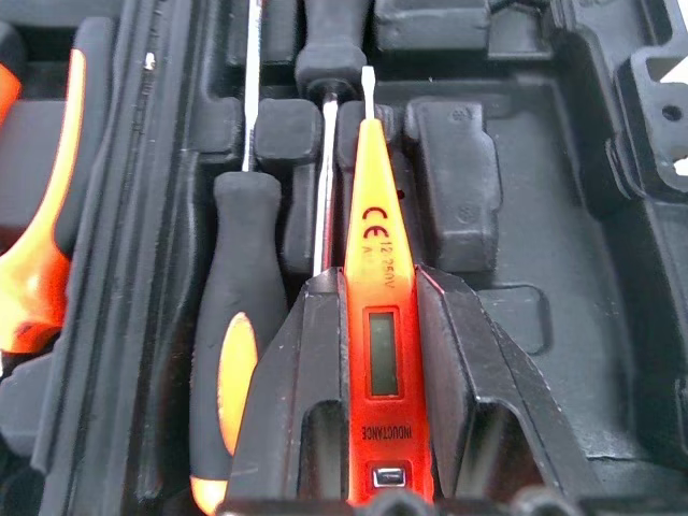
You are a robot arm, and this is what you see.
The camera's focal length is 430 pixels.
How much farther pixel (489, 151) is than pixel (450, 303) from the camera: three centimetres.
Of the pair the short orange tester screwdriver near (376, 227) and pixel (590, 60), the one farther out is pixel (590, 60).
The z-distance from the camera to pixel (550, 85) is thirteen centimetres.
